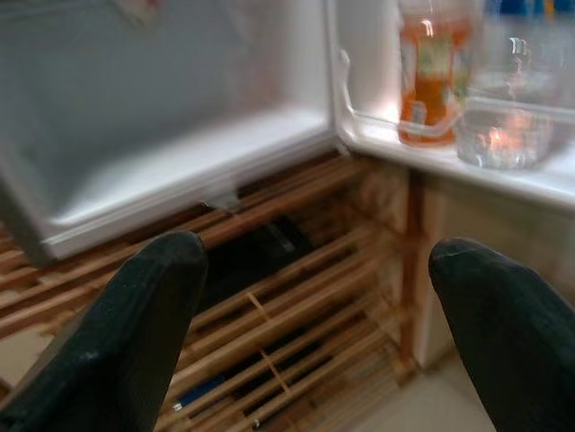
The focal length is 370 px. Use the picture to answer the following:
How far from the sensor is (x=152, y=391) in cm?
7.2

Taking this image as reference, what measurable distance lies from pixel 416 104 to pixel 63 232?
35.6cm

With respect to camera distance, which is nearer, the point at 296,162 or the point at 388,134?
the point at 388,134

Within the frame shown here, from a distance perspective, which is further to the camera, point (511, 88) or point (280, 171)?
point (280, 171)

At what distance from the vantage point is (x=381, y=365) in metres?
0.868

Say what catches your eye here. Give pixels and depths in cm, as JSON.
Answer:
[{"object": "orange bottle", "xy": [430, 76], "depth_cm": 28.5}]

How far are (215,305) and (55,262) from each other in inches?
7.84

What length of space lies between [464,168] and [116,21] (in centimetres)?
44.0

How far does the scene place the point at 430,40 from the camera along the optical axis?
271 millimetres

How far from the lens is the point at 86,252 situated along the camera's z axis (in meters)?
0.383

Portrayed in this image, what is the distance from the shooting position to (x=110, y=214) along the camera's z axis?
0.382 meters

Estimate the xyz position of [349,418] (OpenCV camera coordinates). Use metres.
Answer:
(0.140, 0.481, 0.862)

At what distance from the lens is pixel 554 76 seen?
24.5 cm

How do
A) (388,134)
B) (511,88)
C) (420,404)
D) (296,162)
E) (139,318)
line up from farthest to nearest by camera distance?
(420,404) → (296,162) → (388,134) → (511,88) → (139,318)

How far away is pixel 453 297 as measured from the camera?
0.089 m

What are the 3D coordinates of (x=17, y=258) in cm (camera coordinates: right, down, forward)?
(-27.0, 4.3, 36.0)

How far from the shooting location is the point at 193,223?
41.6 cm

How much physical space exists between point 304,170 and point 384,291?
1.283 feet
